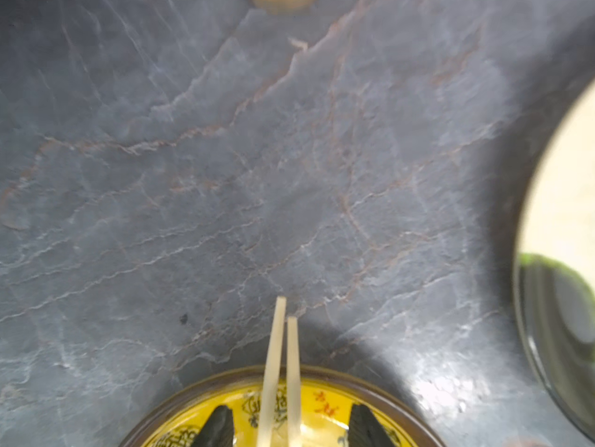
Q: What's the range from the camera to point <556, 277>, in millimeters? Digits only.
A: 118
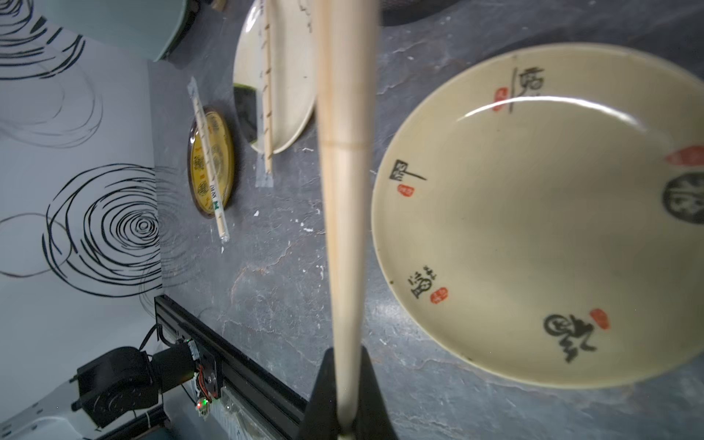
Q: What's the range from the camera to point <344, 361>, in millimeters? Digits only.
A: 68
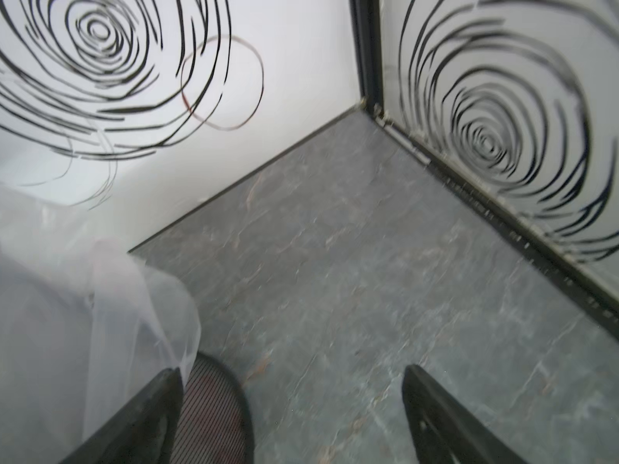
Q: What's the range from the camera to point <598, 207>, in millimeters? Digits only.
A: 246
